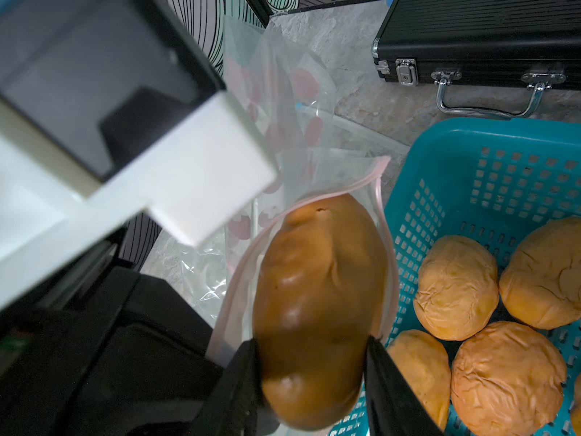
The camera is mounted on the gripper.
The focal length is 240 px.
> Tell me if the point at [303, 308] is nearer to the camera than 16 cm. Return a boolean.
True
> By what amount is the point at [576, 38] deeper than the point at [342, 283]?
11.6 cm
> What's the camera's distance to the point at [362, 250]?
8.7 cm
> Give an estimate of the distance between the point at [576, 38] and the point at [472, 390].
30.6 cm
